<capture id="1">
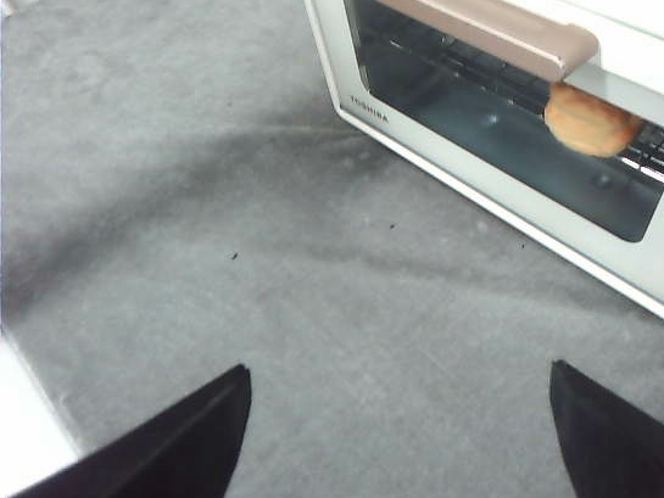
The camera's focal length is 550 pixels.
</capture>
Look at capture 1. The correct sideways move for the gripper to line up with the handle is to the right.
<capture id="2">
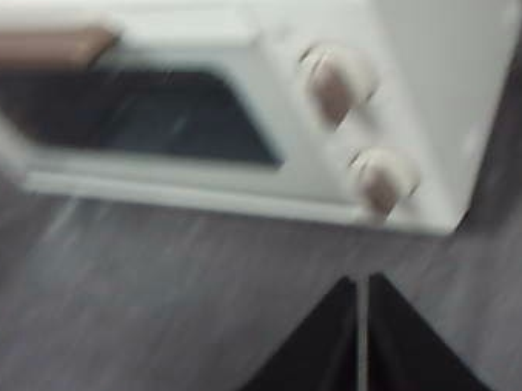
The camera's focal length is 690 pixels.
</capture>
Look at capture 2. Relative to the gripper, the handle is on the left.
